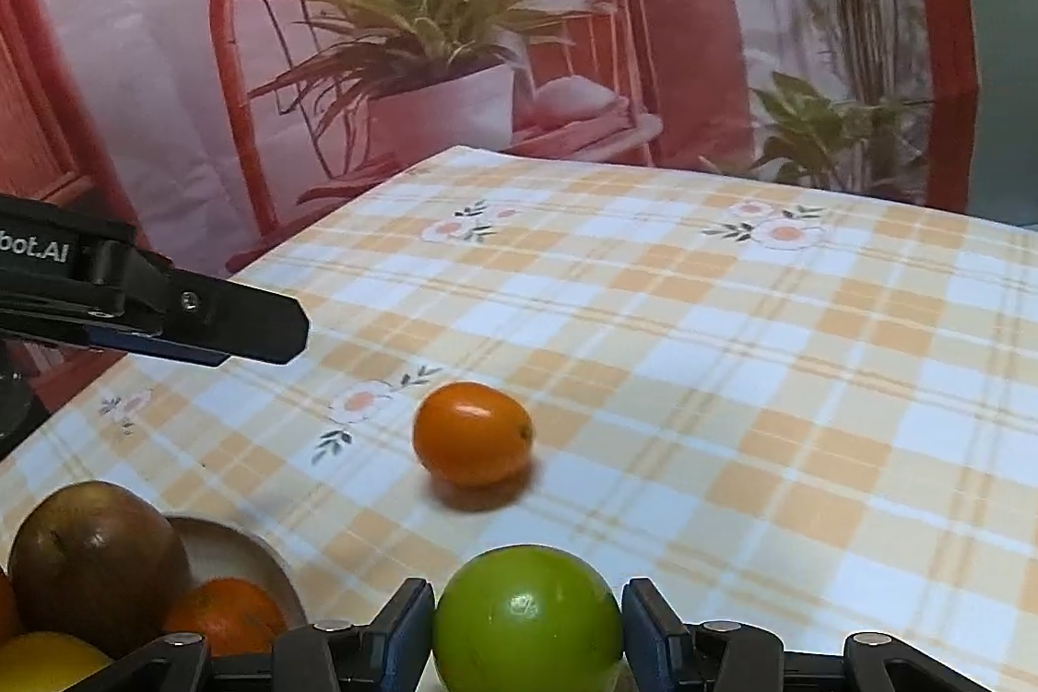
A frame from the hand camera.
If something is placed just left of the brown fruit located at (x=96, y=566) in the picture, is it on the side of the brown fruit located at (x=96, y=566) that faces the orange located at (x=469, y=433)?
no
Compared with the orange located at (x=469, y=433), does the green fruit located at (x=525, y=633) need the focus ring turned more toward infinity?
no
Is the x-value of the yellow fruit located at (x=34, y=666) larger than that of the green fruit located at (x=525, y=633) in the image?
no
Passing an item from the spot of the orange located at (x=469, y=433) to the spot of the brown fruit located at (x=96, y=566), which image direction does it move: right or left?
left
Which has less clearance from the photo's top edge, the orange located at (x=469, y=433) or the yellow fruit located at (x=34, y=666)?
the orange
Would you be wrong to say the yellow fruit located at (x=34, y=666) is in neither the centre nor the left of the picture?
yes
